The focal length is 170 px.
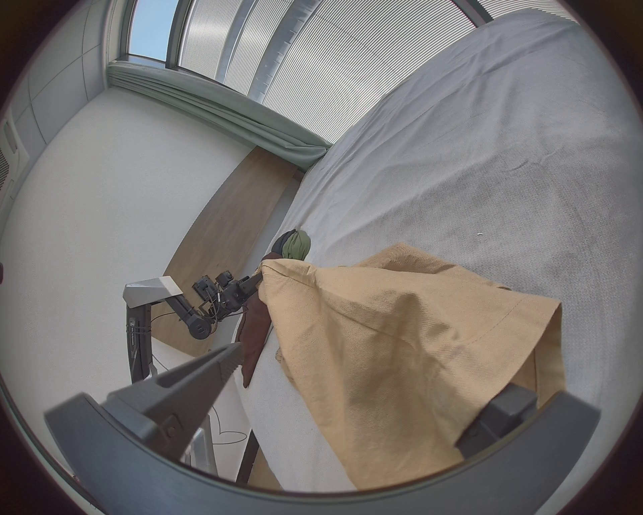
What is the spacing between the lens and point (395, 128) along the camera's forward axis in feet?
1.250

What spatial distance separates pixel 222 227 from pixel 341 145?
2.747 ft

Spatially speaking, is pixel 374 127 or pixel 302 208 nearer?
pixel 374 127

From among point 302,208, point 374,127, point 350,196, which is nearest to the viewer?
point 350,196

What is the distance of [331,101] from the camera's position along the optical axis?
0.870 meters

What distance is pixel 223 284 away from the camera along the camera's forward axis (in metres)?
0.413

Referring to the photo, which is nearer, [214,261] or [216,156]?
[214,261]

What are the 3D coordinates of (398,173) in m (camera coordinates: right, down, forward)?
(0.141, -0.153, 0.282)

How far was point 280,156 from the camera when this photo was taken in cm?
118.0

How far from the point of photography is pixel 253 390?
36.4cm

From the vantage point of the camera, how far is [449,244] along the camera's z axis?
0.501 ft

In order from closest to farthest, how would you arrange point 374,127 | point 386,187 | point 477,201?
point 477,201 < point 386,187 < point 374,127

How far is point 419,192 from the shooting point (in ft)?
0.714

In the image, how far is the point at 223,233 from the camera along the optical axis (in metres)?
0.952

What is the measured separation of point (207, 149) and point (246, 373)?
4.797 ft

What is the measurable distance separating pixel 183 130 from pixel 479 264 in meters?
1.801

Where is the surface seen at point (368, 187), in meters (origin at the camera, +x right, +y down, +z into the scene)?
(0.103, -0.154, 0.358)

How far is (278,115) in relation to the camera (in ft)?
3.128

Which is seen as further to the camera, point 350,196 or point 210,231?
point 210,231

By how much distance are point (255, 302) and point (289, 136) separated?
3.778 ft

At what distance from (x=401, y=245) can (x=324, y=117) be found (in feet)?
4.025

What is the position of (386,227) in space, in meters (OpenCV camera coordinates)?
(0.099, -0.046, 0.249)

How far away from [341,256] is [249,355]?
406 millimetres
